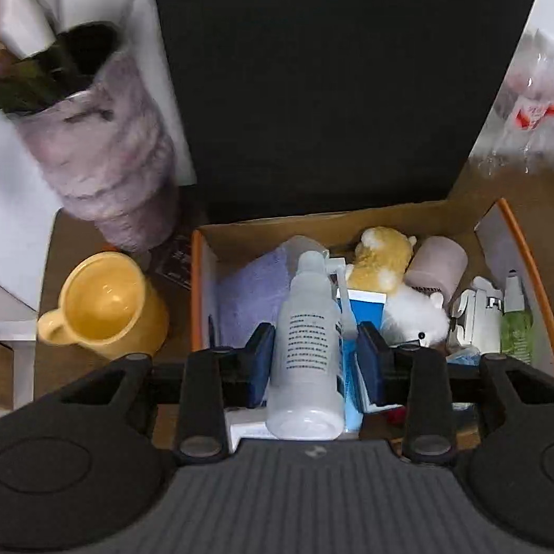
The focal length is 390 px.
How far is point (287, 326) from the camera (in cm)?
15.0
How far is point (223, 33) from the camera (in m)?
0.22
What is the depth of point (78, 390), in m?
0.07
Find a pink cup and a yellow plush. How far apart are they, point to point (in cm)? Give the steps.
Pink cup: pixel (436, 267), depth ≈ 37.8 cm
Yellow plush: pixel (382, 257), depth ≈ 38.2 cm
Gap across the image ≈ 5.6 cm
Depth gap = 38.2 − 37.8 = 0.4 cm
Distance = √(gap across the image² + depth gap²) = √(5.6² + 0.4²) = 5.6 cm
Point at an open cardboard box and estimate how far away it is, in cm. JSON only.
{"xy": [525, 249], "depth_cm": 37.2}
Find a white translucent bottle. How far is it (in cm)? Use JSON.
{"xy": [305, 348], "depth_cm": 13.9}
